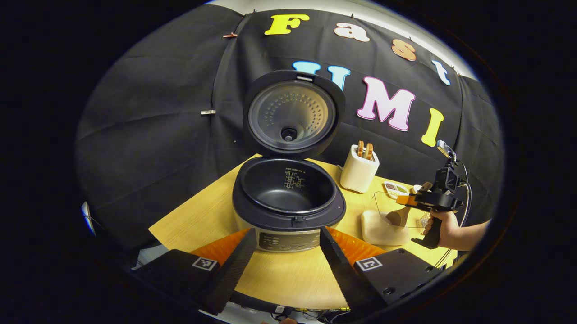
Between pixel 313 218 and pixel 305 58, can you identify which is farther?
pixel 305 58

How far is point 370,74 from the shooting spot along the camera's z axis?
22.51 inches

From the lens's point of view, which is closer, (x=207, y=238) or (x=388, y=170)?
(x=207, y=238)

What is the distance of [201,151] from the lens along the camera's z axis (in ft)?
2.704

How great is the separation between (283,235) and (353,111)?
30.60 inches

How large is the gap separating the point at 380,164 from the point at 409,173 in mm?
281

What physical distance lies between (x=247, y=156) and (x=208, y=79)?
667 mm

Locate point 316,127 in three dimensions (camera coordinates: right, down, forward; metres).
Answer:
(0.067, -0.107, 0.345)

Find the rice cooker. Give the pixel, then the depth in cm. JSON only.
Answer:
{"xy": [288, 211], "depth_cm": 22.1}

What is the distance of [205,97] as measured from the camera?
697 millimetres

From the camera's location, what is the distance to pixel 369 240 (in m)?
0.290

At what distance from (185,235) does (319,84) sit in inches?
19.78

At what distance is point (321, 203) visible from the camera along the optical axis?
0.323 m

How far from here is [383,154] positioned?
0.755m

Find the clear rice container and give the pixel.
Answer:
[381, 229]

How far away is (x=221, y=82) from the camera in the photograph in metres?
0.719

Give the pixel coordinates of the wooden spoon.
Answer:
[399, 217]

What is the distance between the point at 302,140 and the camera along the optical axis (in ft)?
1.218

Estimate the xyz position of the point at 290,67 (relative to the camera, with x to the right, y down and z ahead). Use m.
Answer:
(0.006, -0.644, 0.655)

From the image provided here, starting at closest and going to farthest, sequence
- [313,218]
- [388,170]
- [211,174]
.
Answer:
1. [313,218]
2. [388,170]
3. [211,174]
